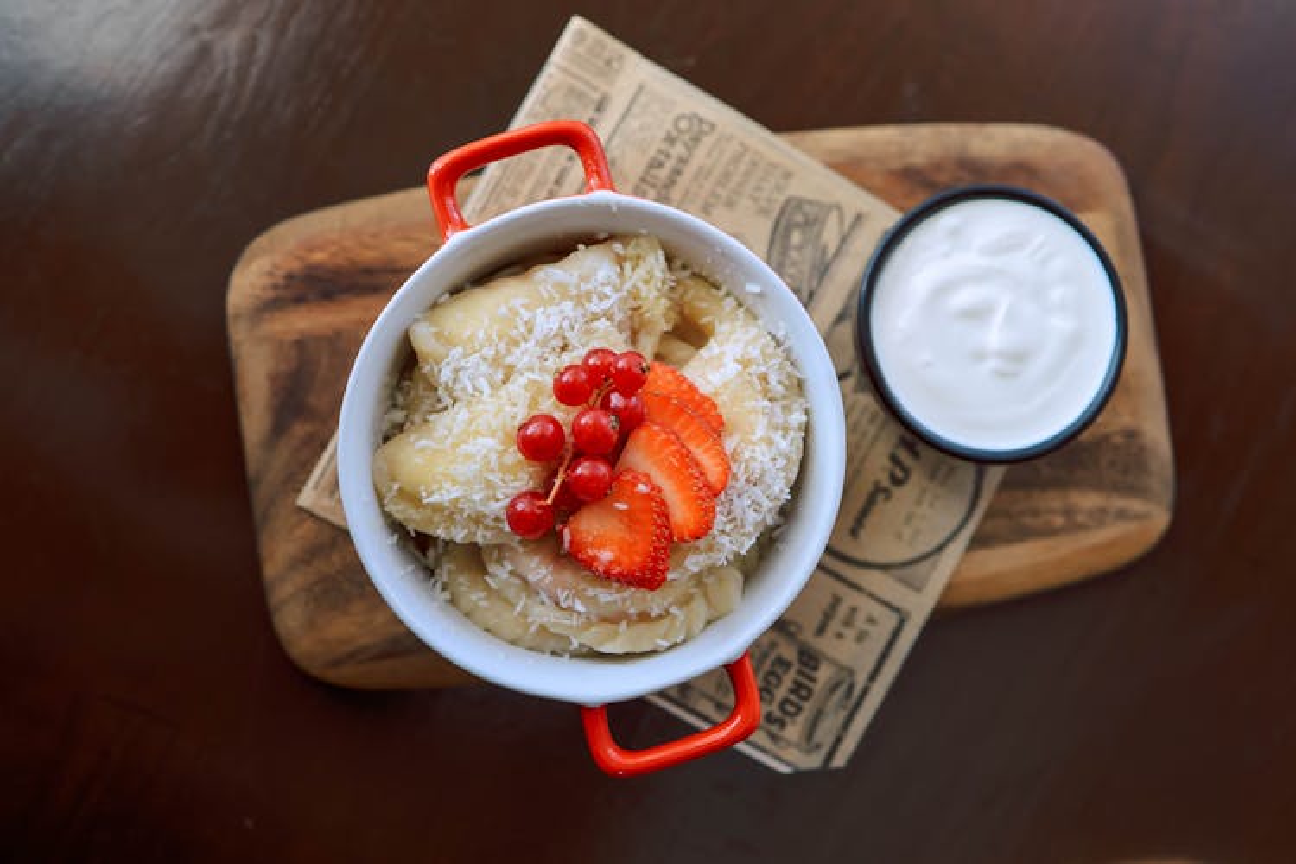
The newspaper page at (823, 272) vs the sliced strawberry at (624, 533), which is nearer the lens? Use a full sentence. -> Of the newspaper page at (823, 272) and the sliced strawberry at (624, 533), the one in front from the camera's view is the sliced strawberry.
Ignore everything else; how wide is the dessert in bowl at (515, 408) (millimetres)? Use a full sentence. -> For the dessert in bowl at (515, 408), the width is 133 millimetres.
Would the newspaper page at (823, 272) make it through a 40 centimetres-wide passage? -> Yes.
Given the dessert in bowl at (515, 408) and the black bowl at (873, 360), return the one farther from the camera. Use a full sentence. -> Between the dessert in bowl at (515, 408) and the black bowl at (873, 360), the greater distance from the camera belongs to the black bowl.
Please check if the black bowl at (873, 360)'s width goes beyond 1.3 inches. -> Yes.
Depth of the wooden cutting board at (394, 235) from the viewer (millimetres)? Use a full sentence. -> The wooden cutting board at (394, 235) appears at a camera distance of 469 millimetres.
